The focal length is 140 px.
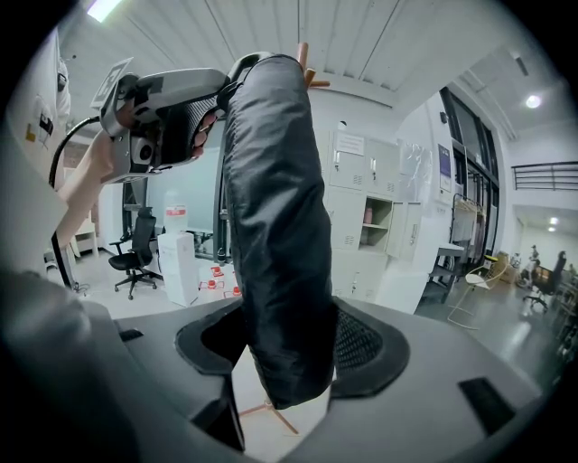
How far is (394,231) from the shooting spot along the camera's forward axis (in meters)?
0.91

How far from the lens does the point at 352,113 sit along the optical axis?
1.21 meters

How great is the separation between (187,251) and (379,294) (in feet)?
6.61

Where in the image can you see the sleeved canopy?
[275, 218]

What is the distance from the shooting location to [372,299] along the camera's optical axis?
3.445 ft

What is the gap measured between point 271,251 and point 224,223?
1.96 meters

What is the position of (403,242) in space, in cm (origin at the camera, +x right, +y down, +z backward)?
(81.9, 9.5, -81.9)

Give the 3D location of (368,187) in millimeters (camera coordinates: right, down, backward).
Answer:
(588, -315, -912)

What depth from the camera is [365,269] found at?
3.311ft

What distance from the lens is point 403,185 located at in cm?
91.5

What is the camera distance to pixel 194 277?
4.673 feet

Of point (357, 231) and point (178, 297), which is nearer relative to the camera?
point (357, 231)

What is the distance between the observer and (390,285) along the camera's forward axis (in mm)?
987

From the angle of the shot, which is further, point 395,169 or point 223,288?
point 223,288

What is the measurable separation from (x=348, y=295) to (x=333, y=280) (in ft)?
0.68

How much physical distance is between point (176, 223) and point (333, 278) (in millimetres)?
1634

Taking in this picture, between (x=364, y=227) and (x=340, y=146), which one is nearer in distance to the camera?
(x=340, y=146)

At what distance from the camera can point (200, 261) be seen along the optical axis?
1.77 meters
